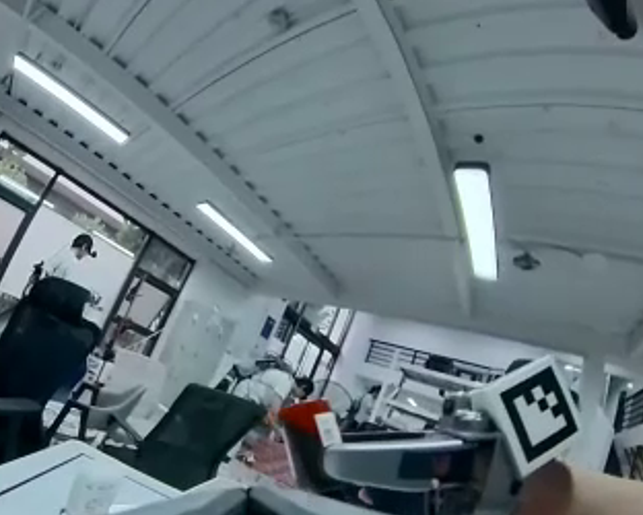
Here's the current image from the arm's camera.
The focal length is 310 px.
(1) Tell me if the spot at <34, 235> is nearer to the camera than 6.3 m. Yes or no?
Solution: Yes.
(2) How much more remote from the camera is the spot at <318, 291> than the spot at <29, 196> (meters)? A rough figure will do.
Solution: 1.6
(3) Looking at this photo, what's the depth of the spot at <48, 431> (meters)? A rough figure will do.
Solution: 0.9
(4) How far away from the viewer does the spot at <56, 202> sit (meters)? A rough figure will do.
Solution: 3.0
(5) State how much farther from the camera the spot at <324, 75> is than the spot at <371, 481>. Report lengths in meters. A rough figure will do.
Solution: 1.8
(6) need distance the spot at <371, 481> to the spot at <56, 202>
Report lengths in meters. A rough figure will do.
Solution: 4.3
